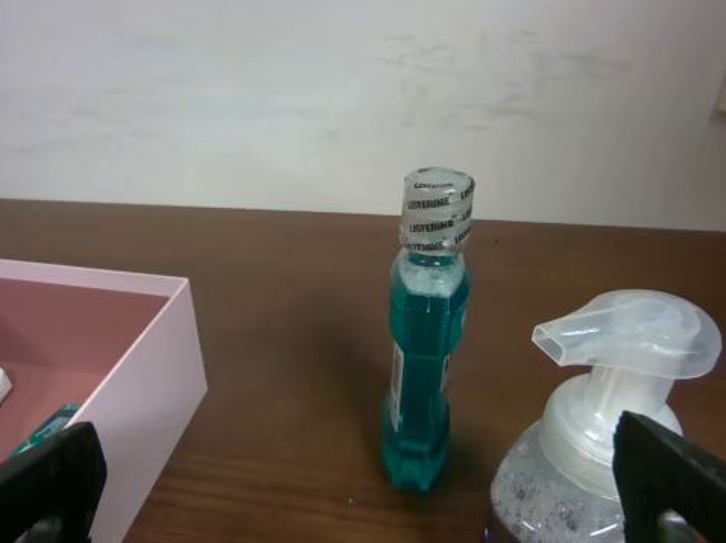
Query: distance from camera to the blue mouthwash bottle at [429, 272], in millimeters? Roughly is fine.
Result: Roughly 217mm.
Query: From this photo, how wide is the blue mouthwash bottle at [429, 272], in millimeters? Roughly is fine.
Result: Roughly 32mm.
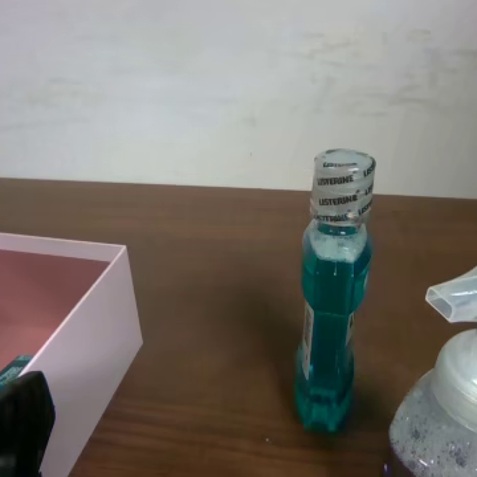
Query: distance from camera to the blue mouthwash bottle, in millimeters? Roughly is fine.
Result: Roughly 217mm.
